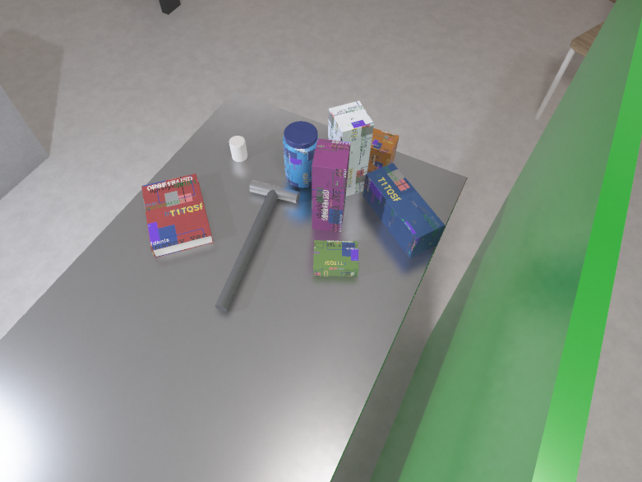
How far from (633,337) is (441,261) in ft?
2.640

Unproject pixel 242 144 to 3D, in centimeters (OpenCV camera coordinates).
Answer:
(-18.1, -22.2, 106.8)

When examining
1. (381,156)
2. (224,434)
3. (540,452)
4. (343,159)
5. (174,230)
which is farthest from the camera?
(381,156)

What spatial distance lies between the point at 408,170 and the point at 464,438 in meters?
0.757

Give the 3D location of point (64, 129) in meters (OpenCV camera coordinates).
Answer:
(-1.361, -0.592, 2.470)

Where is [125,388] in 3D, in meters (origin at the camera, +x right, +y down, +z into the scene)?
(-0.342, 0.258, 0.814)

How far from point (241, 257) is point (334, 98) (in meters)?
1.912

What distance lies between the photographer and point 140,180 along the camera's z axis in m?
2.286

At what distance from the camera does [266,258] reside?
0.962m

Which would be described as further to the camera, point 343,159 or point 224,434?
point 343,159

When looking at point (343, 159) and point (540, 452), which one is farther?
point (343, 159)

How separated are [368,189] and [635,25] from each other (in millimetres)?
589

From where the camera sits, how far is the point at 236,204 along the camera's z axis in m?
1.038

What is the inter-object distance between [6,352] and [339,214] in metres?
0.669

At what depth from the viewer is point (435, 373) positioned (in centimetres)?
96.6

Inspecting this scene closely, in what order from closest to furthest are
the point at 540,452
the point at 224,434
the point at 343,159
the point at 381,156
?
the point at 540,452 → the point at 224,434 → the point at 343,159 → the point at 381,156

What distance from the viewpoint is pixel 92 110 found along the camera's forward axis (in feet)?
8.374

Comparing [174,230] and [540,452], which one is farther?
[174,230]

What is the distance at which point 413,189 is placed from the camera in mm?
971

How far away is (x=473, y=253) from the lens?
2082 mm

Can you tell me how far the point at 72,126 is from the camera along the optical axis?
2484 mm

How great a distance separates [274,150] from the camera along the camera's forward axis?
1.130m

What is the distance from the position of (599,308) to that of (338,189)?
0.623m
